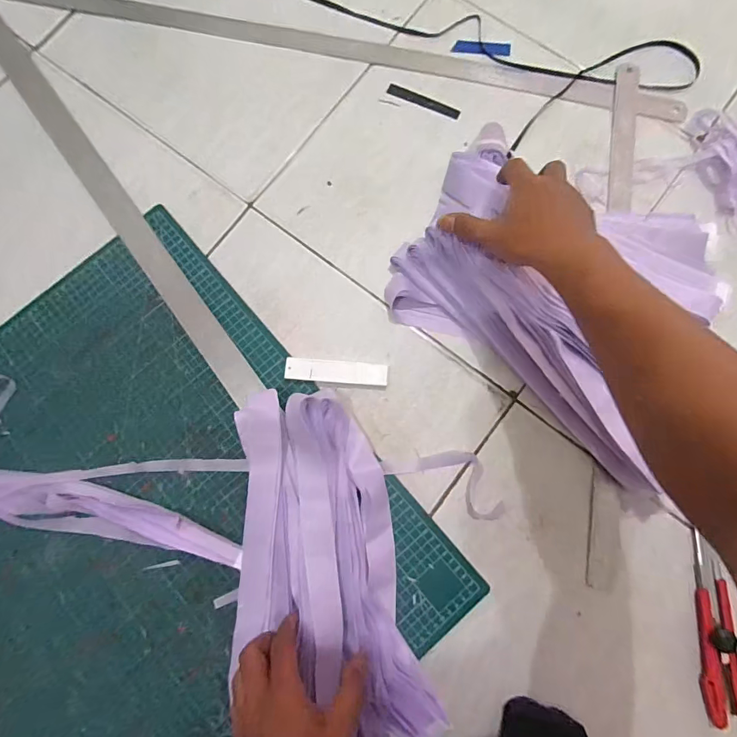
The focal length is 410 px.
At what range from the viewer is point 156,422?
478mm

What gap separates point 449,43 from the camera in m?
0.538

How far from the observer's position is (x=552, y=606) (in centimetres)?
43.5

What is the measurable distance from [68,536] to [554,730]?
0.546 meters

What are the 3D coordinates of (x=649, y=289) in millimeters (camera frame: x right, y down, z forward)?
(203, -57, 297)

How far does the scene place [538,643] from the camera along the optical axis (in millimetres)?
428

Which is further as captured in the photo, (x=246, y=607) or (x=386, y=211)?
(x=386, y=211)

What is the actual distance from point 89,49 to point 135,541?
0.659m

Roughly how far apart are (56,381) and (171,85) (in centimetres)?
43.0

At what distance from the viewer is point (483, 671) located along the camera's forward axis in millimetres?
424

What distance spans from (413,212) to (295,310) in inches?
7.33

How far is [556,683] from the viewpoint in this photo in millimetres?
419

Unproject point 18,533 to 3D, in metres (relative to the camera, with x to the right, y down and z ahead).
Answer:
(-0.393, 0.185, 0.462)

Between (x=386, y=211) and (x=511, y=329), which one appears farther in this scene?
(x=386, y=211)

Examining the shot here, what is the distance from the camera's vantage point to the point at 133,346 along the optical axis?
19.50 inches

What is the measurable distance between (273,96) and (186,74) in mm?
136

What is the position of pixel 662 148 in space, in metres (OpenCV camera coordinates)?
(0.362, -0.271, 0.506)

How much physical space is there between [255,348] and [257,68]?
0.404 metres

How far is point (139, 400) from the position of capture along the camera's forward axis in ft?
1.585

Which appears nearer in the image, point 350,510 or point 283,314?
point 350,510

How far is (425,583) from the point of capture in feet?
1.439
